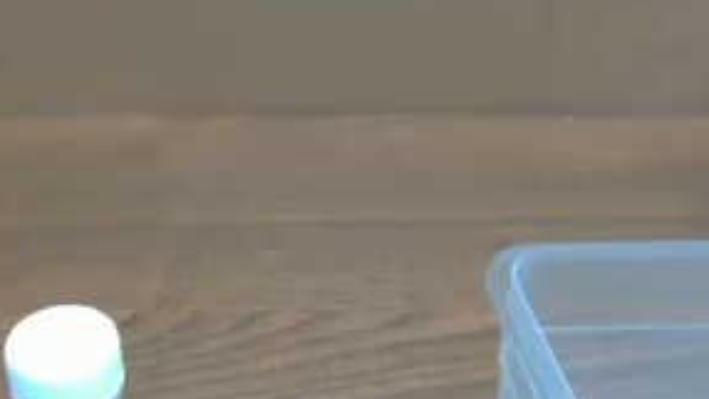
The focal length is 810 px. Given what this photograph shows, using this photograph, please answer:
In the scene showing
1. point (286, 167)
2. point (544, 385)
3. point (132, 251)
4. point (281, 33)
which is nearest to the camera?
point (544, 385)

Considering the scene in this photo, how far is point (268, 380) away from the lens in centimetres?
35.5

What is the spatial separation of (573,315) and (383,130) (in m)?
0.337

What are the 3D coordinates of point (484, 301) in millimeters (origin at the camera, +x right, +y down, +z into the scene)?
(65, 52, 421)

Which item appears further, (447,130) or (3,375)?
(447,130)

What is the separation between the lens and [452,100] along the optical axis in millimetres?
642

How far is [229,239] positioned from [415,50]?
241 mm

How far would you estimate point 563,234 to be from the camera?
1.603 feet

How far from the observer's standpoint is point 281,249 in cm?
45.3

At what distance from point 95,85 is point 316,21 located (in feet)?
0.570

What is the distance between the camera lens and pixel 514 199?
0.522 metres

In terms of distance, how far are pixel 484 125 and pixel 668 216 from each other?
6.24 inches

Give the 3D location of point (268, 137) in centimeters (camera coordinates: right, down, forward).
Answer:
(-6.3, -4.5, 58.1)

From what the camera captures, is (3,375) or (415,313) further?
(415,313)

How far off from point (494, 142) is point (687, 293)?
31.9cm

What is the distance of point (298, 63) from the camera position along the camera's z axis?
2.008ft

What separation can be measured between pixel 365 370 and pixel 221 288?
93 mm

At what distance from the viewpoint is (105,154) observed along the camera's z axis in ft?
1.775

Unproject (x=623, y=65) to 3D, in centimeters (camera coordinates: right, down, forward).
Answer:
(20.3, -10.2, 64.7)

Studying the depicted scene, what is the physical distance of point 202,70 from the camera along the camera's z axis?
23.81 inches

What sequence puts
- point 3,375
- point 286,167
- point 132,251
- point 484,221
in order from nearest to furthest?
point 3,375
point 132,251
point 484,221
point 286,167

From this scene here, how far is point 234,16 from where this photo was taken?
0.590 m

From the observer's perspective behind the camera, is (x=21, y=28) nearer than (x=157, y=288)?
No
